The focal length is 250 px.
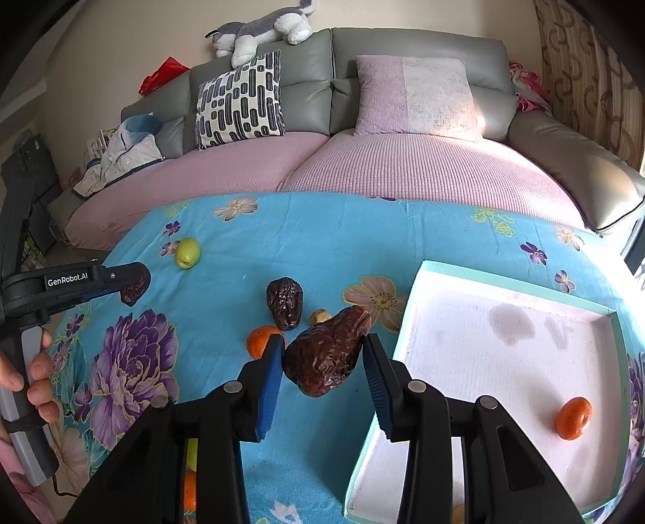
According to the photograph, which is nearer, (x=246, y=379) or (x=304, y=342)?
(x=246, y=379)

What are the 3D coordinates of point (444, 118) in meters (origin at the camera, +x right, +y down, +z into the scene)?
(0.362, -0.467, 0.551)

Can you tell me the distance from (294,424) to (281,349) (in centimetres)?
10.3

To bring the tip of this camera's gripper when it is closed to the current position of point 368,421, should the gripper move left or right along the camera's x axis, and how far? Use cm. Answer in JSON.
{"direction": "right", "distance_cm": 3.6}

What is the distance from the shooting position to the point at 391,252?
11.53 inches

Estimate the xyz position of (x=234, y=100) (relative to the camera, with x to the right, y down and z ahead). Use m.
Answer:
(-0.323, -0.659, 0.707)

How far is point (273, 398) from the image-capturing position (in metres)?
0.088

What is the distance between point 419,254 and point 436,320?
9.8 centimetres

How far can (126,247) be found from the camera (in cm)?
38.9

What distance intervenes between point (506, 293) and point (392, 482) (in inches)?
8.25

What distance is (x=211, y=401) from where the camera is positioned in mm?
68

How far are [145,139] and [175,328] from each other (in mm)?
1325

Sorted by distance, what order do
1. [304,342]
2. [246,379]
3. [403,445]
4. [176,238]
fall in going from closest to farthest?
[246,379] < [304,342] < [403,445] < [176,238]

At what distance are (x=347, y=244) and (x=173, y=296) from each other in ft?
0.796

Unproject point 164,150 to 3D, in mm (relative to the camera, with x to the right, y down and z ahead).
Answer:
(-856, -690, 1022)

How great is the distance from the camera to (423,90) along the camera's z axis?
0.546 meters

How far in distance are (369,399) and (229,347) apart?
14.2 centimetres

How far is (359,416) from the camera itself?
0.559ft

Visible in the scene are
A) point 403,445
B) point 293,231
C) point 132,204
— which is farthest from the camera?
point 132,204

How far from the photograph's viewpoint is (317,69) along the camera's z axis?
0.767 meters

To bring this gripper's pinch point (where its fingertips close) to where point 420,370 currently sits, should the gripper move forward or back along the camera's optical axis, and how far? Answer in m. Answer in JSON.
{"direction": "forward", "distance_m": 0.057}

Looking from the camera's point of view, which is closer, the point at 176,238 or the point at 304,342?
the point at 304,342

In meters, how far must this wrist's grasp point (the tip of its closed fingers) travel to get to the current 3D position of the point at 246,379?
0.053

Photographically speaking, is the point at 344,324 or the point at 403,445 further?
the point at 403,445

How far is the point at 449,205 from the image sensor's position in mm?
349

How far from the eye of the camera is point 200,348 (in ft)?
0.753

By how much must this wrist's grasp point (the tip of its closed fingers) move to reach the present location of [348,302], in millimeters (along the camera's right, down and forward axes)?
(27, -10, 124)
